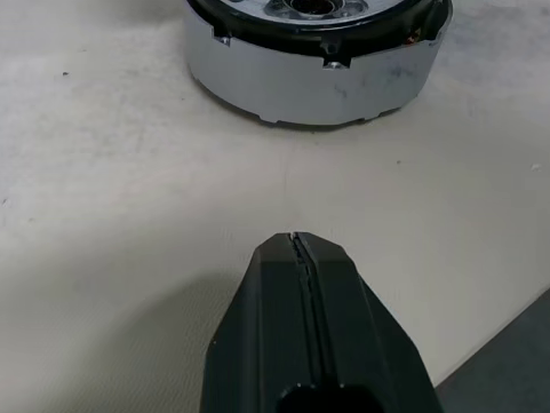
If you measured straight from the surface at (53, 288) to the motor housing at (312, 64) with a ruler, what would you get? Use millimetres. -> 93 millimeters
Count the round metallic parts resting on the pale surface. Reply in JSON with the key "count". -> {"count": 1}
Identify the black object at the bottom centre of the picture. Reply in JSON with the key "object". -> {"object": "gripper"}
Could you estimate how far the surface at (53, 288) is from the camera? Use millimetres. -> 108 millimeters
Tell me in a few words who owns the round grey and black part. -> Can't tell from the photo.
